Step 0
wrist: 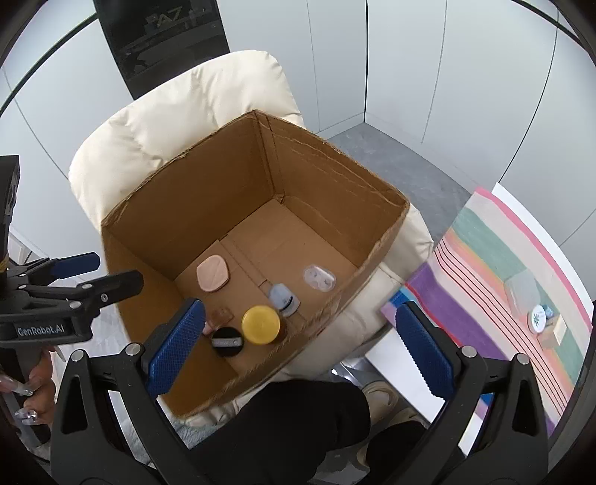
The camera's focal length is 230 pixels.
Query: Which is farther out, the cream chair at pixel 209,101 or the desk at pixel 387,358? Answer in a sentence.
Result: For the cream chair at pixel 209,101 versus the desk at pixel 387,358, the deeper object is the cream chair.
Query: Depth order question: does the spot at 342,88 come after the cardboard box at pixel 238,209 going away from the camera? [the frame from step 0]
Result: yep
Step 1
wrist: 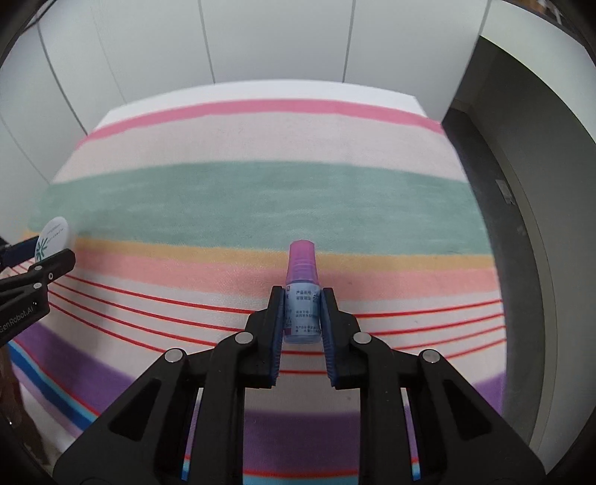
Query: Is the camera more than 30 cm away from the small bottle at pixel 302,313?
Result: nope
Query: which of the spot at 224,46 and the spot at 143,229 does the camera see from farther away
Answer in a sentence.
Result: Out of the spot at 224,46 and the spot at 143,229, the one further from the camera is the spot at 224,46.
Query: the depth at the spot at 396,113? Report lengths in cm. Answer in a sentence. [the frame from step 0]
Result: The spot at 396,113 appears at a camera distance of 106.1 cm.
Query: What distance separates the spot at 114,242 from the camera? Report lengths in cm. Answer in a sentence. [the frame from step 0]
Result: The estimated depth of the spot at 114,242 from the camera is 24.8 cm.
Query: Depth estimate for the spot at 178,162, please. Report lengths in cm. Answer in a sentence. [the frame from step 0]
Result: The spot at 178,162 appears at a camera distance of 28.0 cm.
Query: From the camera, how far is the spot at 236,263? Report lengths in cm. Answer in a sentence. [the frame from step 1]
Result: The estimated depth of the spot at 236,263 from the camera is 15.4 cm.
